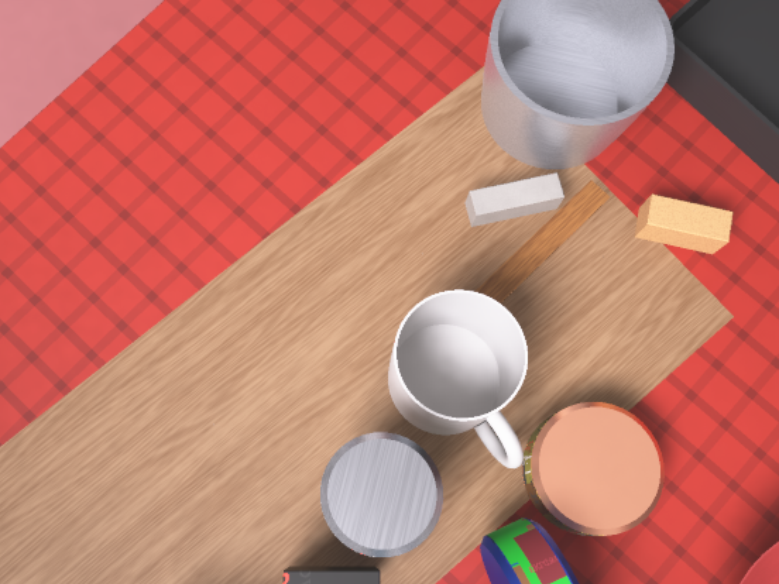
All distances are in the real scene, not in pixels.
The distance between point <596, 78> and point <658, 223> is 0.129 m.
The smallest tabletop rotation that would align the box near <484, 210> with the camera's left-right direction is 13 degrees.
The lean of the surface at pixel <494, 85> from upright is 4 degrees.
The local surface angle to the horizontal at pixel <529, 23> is 84 degrees.
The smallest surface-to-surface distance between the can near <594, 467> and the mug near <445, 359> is 0.011 m.
